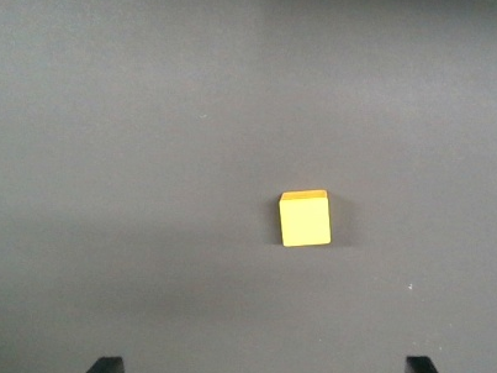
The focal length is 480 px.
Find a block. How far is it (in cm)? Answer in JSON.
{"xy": [303, 209], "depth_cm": 49.1}
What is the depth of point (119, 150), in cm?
54.2
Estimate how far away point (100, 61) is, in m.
0.525
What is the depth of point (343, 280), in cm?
56.0
